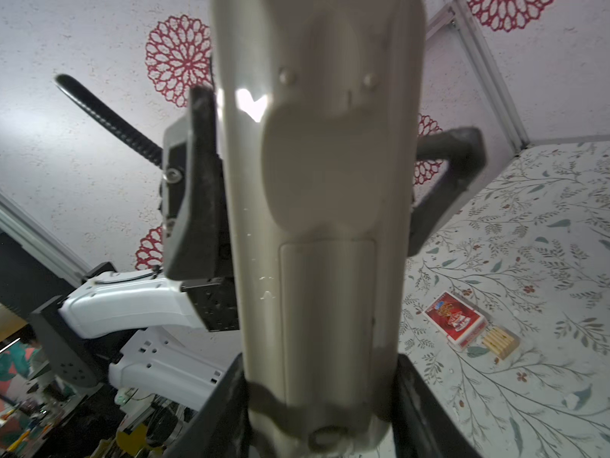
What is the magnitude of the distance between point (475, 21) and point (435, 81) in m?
0.139

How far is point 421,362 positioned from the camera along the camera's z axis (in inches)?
16.07

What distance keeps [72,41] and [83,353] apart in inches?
22.28

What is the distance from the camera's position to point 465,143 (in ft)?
0.303

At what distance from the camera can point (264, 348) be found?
7.4cm

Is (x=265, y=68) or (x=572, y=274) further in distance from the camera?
(x=572, y=274)

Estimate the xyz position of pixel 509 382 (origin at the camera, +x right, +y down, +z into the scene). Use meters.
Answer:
(0.256, 0.180, 0.306)

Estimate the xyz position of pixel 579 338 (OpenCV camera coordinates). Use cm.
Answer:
(32.8, 12.2, 28.4)

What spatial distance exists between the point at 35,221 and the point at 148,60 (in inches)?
16.38

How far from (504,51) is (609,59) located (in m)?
0.193

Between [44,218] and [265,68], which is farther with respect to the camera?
[44,218]

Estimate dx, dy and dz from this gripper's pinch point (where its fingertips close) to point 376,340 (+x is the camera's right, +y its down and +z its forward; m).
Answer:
(0.015, -0.018, -0.023)

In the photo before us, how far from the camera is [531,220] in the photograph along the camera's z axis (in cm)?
44.6

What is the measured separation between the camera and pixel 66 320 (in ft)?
1.065

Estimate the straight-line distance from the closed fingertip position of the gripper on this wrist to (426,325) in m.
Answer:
0.430

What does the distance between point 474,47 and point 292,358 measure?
2.620ft

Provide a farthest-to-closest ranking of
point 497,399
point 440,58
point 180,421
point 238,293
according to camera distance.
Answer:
point 180,421
point 440,58
point 497,399
point 238,293

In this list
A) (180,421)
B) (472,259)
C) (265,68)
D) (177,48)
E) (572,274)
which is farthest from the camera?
(180,421)

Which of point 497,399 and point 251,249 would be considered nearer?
point 251,249

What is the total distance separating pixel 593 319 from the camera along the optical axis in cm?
28.6

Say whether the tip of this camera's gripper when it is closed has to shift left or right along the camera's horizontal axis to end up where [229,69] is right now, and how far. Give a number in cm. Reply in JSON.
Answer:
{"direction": "left", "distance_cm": 2.2}

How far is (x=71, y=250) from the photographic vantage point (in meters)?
0.630

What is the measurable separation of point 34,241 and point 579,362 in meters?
0.970

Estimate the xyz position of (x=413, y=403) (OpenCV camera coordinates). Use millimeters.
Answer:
(31, 46, 71)

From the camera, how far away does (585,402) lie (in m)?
0.248

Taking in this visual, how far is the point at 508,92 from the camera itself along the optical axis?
60.4 centimetres

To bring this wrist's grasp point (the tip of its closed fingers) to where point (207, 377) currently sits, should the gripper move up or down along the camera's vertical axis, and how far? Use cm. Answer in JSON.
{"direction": "down", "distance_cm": 14.6}
